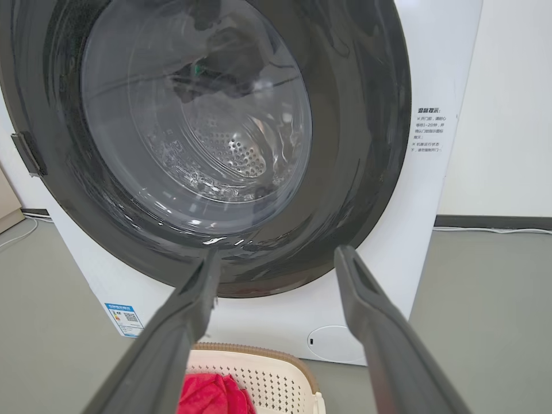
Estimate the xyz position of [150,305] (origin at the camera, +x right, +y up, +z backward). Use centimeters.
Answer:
(-25.4, -19.9, -55.7)

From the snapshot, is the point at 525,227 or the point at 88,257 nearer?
the point at 88,257

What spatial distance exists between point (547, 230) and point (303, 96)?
1.070 meters

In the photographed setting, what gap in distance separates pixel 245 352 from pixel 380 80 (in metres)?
0.424

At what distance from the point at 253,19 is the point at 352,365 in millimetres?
624

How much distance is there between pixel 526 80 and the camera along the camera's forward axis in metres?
0.744

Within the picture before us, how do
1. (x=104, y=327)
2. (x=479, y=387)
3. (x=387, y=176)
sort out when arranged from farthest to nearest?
(x=104, y=327)
(x=479, y=387)
(x=387, y=176)

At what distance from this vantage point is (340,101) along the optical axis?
31.3 centimetres

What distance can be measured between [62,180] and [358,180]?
0.434 metres

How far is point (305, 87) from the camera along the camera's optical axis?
1.072 feet

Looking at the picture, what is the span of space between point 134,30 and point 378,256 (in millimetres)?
447

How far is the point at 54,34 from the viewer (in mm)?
338

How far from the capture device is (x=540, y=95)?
2.469 ft

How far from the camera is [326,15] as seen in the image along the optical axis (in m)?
0.278

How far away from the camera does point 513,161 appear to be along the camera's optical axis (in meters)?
0.849

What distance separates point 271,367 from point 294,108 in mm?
393

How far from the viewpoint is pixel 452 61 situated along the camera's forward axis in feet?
1.011

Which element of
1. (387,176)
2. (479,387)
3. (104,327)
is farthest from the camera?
(104,327)

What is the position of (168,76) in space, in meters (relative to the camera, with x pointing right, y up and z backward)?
(-0.144, 0.175, -0.392)

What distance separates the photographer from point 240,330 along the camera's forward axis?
0.553 metres

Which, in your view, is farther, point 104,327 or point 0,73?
point 104,327

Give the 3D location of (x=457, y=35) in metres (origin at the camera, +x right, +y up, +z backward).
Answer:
(0.186, 0.175, -0.298)

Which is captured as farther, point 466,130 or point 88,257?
point 466,130
